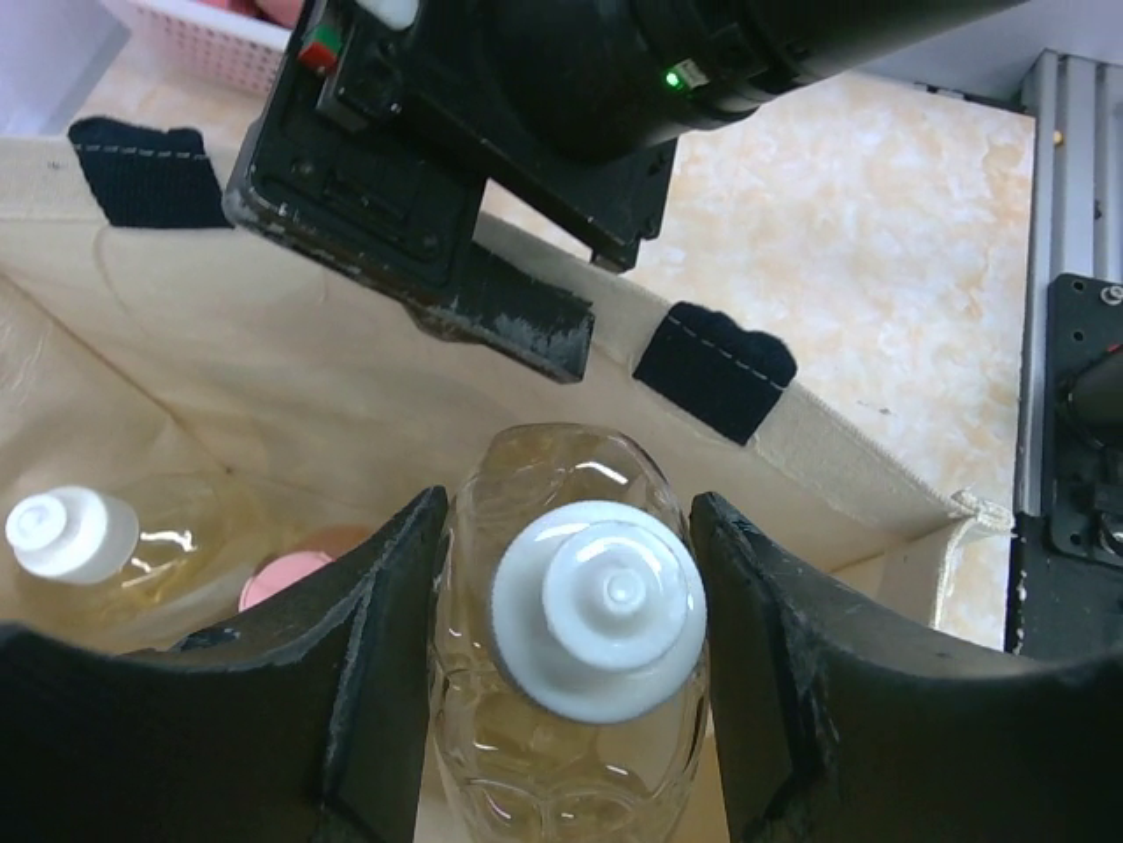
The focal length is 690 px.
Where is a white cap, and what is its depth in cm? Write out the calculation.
Location: (599, 598)
Endpoints: (597, 501), (597, 724)
Size in the image = 724 - 501 = 223 px
Physical size ~ 3.3 cm
Depth = focal length * physical size / size in the image = 690 * 3.3 / 223 = 10.2 cm
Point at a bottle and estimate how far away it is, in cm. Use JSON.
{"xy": [137, 566], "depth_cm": 24.2}
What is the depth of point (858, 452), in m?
0.177
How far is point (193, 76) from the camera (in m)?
0.517
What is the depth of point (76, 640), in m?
0.252
